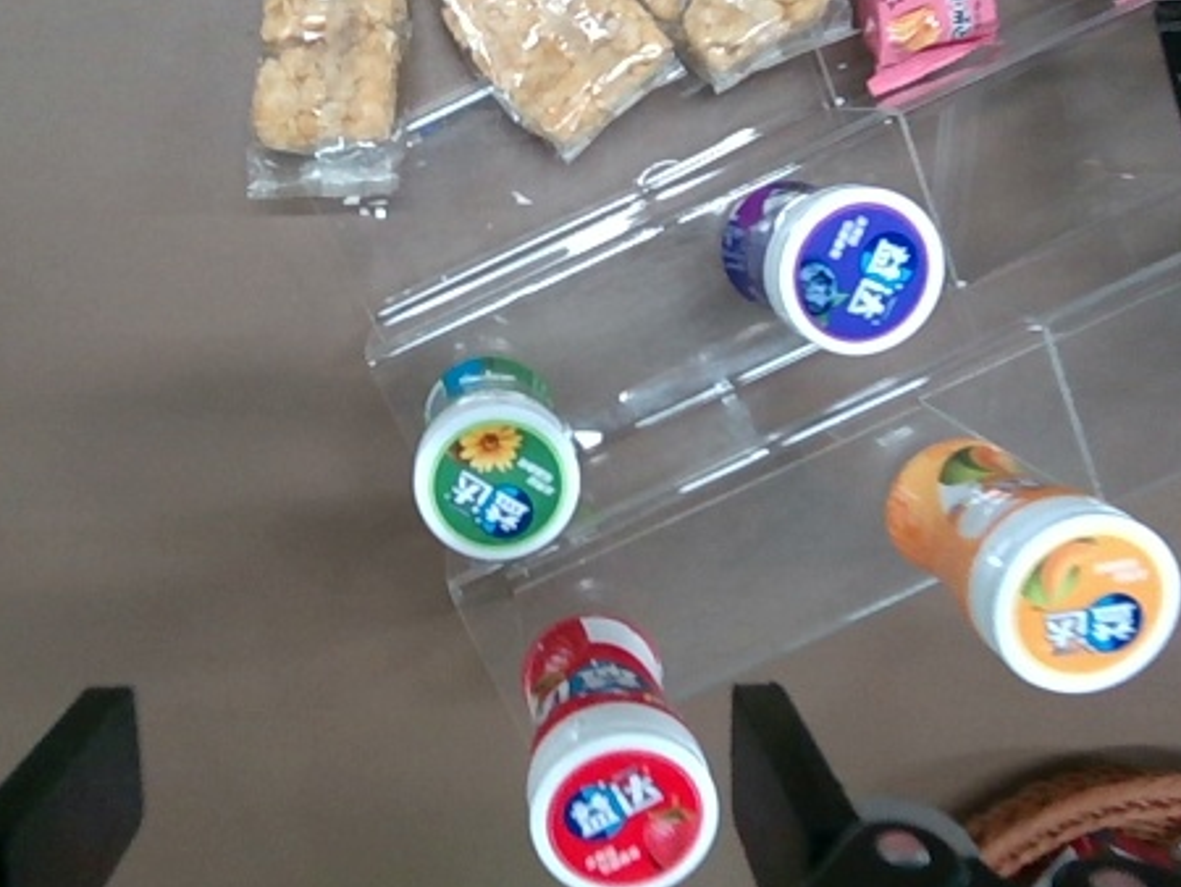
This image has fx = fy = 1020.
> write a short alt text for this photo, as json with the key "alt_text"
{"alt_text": "four colourful round-lidded containers on a clear tiered stand, with wrapped snacks at the top and black gripper fingers at the bottom"}
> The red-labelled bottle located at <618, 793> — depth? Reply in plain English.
Its depth is about 28.7cm.
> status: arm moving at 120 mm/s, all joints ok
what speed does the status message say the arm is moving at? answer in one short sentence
the arm is moving at 120 mm/s.
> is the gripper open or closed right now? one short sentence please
the gripper is open.
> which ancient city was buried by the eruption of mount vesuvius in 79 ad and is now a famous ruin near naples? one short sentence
that was pompeii.
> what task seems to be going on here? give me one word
picking
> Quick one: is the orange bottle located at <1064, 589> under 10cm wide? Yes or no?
Yes.
